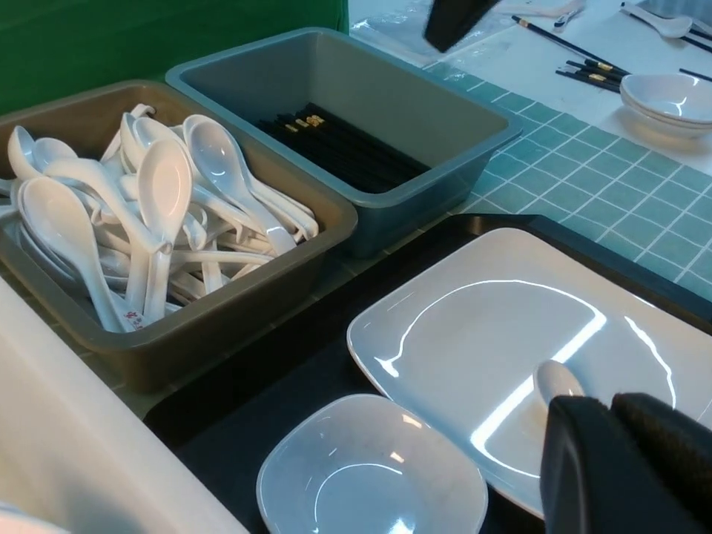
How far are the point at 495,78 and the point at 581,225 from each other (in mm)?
351

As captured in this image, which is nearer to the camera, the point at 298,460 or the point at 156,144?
the point at 298,460

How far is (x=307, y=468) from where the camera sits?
42.9cm

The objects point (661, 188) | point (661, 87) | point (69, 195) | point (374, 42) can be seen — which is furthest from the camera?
point (374, 42)

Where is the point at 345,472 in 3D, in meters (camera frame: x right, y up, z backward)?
(-0.007, -0.135, -0.438)

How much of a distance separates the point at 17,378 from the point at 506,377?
1.105ft

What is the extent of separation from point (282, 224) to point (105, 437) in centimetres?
27.6

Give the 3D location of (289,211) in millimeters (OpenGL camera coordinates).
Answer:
(-53, 44, -535)

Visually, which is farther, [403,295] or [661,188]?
[661,188]

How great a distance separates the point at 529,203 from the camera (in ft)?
2.357

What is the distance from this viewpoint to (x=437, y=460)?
429 mm

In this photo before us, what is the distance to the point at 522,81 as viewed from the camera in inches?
37.69

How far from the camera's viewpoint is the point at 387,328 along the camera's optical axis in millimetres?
530

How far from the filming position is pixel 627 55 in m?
1.053

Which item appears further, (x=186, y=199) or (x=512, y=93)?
(x=512, y=93)

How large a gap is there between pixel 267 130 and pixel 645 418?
0.720 meters

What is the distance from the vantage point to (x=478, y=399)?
49.3 centimetres

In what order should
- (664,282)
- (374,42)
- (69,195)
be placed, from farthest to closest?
(374,42), (664,282), (69,195)

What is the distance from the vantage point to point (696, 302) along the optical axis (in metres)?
0.563

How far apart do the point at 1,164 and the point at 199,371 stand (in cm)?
27.8

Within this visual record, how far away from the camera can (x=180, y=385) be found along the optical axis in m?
0.486

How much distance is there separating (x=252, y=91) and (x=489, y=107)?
0.903 feet

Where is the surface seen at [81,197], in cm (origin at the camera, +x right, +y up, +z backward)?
(-20.9, 5.3, -51.1)
